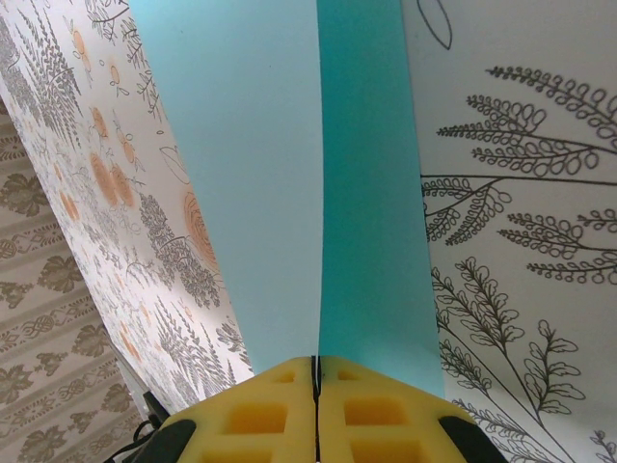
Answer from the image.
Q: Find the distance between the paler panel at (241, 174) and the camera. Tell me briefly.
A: 0.126 m from the camera.
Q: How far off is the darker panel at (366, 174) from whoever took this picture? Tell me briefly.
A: 0.085 m from the camera.
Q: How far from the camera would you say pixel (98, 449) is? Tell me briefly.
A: Somewhere near 0.733 m.
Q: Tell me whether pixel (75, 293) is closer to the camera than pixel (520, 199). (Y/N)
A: N
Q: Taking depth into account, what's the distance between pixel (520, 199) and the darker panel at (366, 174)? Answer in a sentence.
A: It comes to 0.032 m.
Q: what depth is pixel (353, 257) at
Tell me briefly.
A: 0.096 m or so.
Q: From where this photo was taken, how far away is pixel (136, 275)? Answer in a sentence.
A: That's 0.309 m.
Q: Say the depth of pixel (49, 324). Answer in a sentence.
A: Its depth is about 0.635 m.
